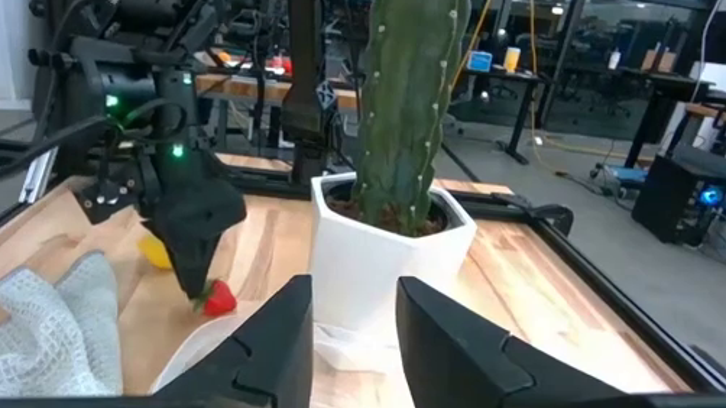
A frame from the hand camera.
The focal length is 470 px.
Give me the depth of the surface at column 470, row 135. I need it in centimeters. 522.6
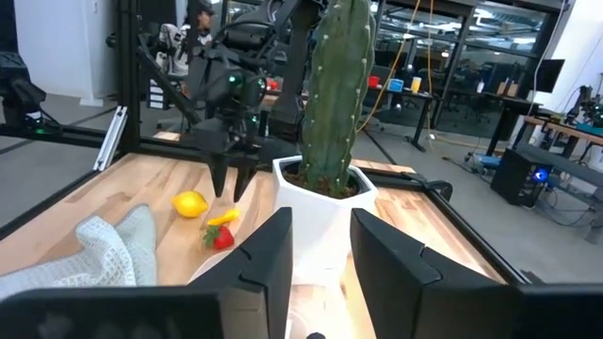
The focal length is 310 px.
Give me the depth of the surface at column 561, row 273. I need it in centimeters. 210.8
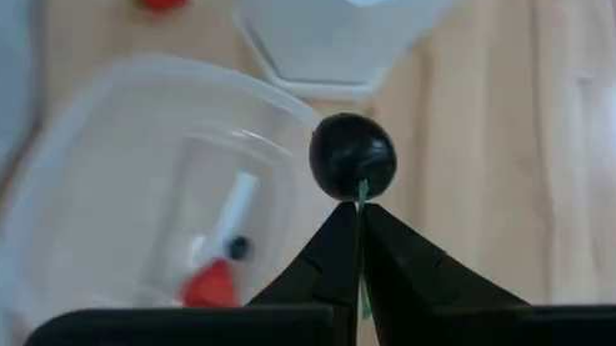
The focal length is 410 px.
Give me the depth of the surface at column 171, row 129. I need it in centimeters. 28.8
